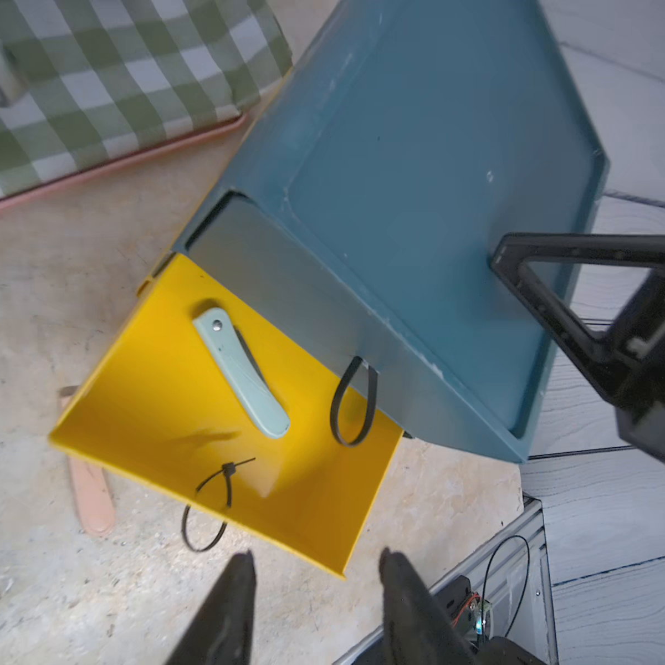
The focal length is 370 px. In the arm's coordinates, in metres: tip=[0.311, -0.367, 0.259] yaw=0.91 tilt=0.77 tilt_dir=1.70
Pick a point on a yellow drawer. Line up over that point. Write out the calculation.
Yellow drawer: pixel (132, 420)
Where the gripper would land: (156, 447)
Error right in the picture ≈ -0.014 m
Error up in the picture ≈ 0.017 m
Picture right, in the arm's axes = (cos(yaw), sin(yaw)) = (cos(0.91), sin(0.91)) = (0.614, 0.790)
Picture up, in the arm's axes = (-sin(yaw), cos(yaw)) = (-0.790, 0.614)
Move = error right × picture right + error up × picture up = -0.014 × (0.614, 0.790) + 0.017 × (-0.790, 0.614) = (-0.022, -0.001) m
New position = tip + move = (0.311, -0.367) + (-0.022, -0.001) = (0.289, -0.368) m
Length of the move = √((-0.022)² + (-0.001)²) = 0.022 m
Lined up before the move (within 0.02 m)? 0.022 ≥ 0.02, so no
